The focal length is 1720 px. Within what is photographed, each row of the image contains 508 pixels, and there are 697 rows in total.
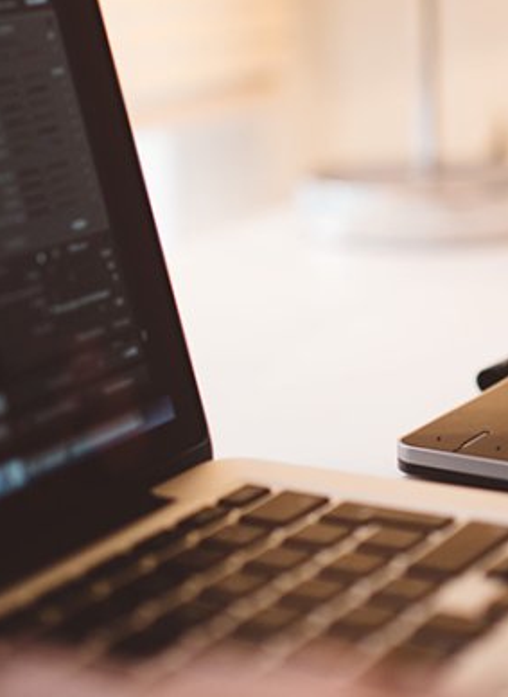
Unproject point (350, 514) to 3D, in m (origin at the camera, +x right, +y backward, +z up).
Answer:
(0.04, -0.65, -0.06)

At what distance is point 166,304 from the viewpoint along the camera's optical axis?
0.74 m

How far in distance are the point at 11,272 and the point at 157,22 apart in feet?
4.03

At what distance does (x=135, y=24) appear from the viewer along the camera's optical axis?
1.80 metres

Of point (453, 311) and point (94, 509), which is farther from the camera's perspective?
point (453, 311)

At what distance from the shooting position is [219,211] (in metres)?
2.00

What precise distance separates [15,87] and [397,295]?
616 mm

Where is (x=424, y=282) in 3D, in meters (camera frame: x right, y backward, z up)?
(0.13, -1.29, 0.05)

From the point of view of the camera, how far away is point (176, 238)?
1703 millimetres

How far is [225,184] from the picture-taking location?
6.62 feet

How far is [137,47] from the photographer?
181 centimetres

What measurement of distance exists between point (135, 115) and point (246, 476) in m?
1.17

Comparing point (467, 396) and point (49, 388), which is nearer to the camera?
point (49, 388)

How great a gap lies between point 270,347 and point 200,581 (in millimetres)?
541

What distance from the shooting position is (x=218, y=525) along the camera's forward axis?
65 centimetres

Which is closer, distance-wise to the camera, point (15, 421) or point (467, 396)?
point (15, 421)

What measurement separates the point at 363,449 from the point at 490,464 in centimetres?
14

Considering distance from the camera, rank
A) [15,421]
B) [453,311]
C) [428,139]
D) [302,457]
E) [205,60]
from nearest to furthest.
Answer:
1. [15,421]
2. [302,457]
3. [453,311]
4. [428,139]
5. [205,60]

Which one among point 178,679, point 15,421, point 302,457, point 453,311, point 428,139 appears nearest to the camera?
point 178,679

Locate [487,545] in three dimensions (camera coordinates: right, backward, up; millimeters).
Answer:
(85, -623, -71)

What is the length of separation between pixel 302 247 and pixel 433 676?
937mm

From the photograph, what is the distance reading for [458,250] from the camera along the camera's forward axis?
140 cm

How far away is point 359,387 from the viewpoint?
3.36 ft
